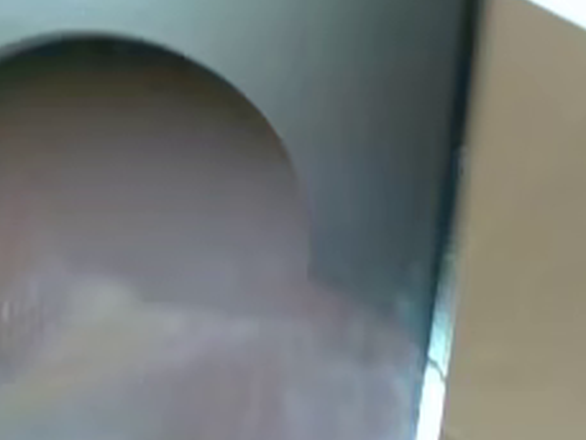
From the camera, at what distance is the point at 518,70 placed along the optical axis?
851 millimetres

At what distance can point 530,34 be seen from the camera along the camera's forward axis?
2.809ft

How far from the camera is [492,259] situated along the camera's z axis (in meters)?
0.82

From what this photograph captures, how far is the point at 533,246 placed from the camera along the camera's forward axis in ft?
2.67

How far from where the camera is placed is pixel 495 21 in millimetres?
865

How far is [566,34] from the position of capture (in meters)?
0.85

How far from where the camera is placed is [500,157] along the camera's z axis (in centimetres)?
83.6
